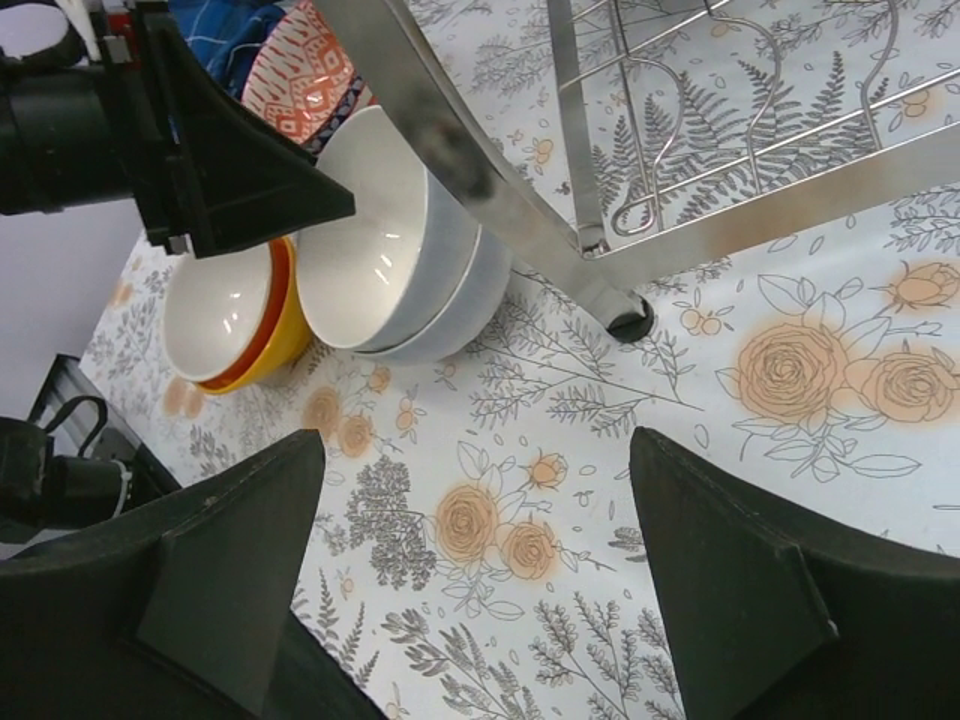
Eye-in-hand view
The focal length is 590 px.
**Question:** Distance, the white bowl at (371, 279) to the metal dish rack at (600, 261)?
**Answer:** The 3D distance between the white bowl at (371, 279) and the metal dish rack at (600, 261) comes to 0.149 m.

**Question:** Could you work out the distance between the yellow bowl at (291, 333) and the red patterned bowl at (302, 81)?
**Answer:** Taking depth into account, the yellow bowl at (291, 333) and the red patterned bowl at (302, 81) are 0.189 m apart.

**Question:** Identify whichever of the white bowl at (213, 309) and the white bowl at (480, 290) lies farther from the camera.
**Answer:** Depth comparison of the white bowl at (213, 309) and the white bowl at (480, 290): the farther is the white bowl at (213, 309).

